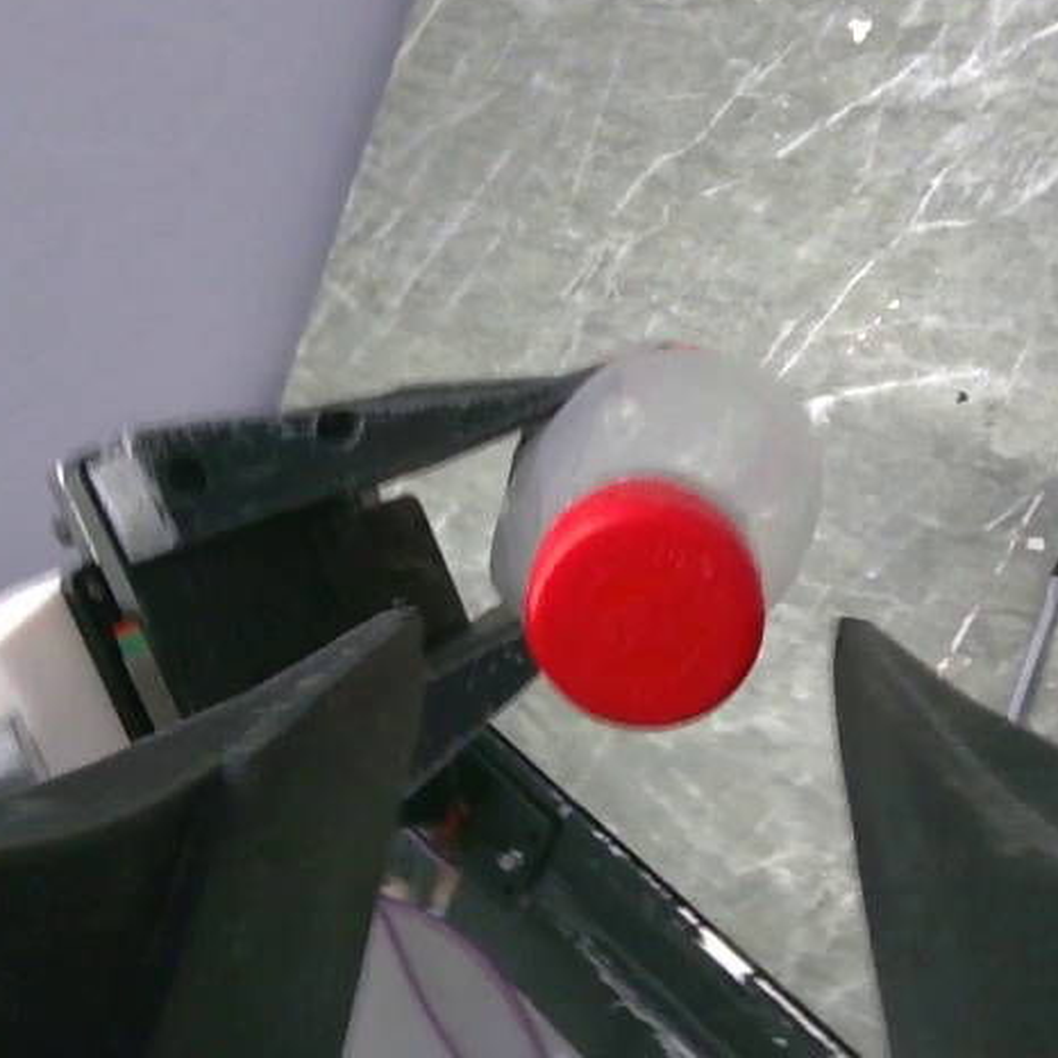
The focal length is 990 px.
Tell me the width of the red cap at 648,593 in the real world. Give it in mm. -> 32
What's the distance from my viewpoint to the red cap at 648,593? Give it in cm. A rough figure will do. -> 13
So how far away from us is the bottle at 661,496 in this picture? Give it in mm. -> 128
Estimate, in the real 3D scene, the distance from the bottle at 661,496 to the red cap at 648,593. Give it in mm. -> 13
